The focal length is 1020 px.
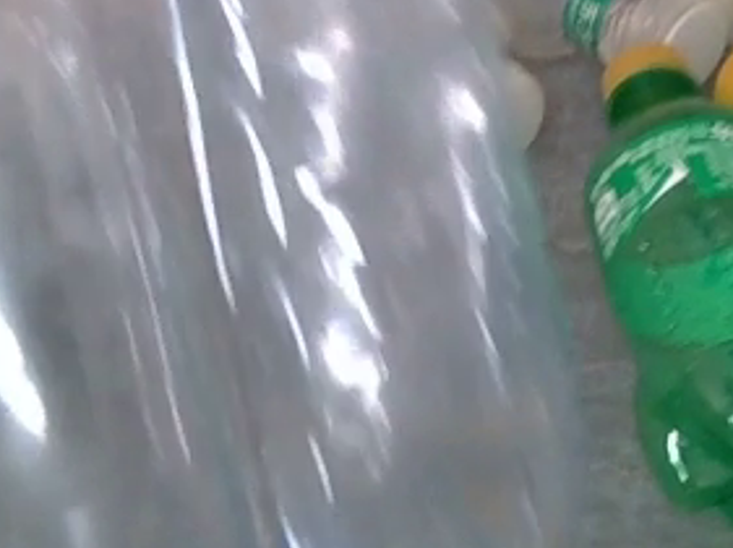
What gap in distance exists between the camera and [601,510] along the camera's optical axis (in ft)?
0.93

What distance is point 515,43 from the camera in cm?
40.2

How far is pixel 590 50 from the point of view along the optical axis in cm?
37.3

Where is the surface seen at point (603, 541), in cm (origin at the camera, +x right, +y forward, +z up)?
(6.5, 27.8, -7.3)

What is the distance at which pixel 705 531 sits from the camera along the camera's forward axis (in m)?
0.27

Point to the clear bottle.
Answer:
(155, 199)

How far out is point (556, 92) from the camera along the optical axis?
0.40 m

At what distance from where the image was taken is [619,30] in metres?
0.35

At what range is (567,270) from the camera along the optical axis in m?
0.34

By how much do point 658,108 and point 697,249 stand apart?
0.06 metres

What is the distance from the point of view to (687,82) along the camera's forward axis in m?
0.32

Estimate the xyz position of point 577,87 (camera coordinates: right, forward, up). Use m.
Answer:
(0.084, 0.395, 0.074)
